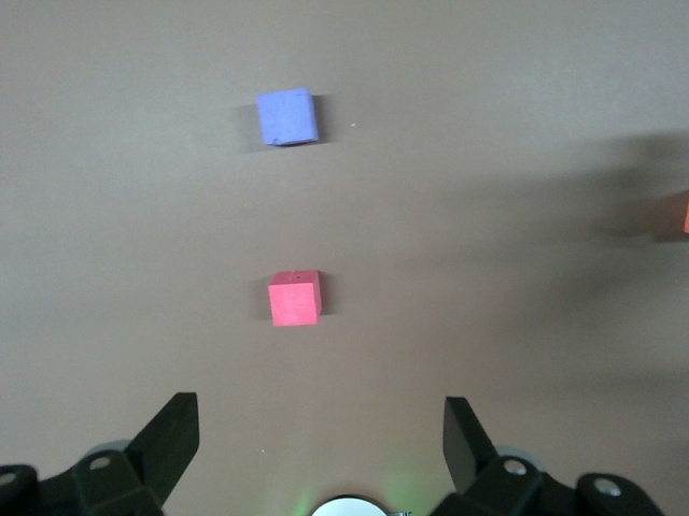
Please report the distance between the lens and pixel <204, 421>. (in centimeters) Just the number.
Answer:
68.0
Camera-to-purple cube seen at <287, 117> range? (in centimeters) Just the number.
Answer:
49.9
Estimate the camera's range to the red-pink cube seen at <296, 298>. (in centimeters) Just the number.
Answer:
55.7
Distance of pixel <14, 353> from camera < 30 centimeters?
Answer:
nope
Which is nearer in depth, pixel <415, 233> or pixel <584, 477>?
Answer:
pixel <584, 477>
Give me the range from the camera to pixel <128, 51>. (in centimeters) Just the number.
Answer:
54.0
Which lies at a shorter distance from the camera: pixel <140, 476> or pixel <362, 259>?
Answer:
pixel <140, 476>
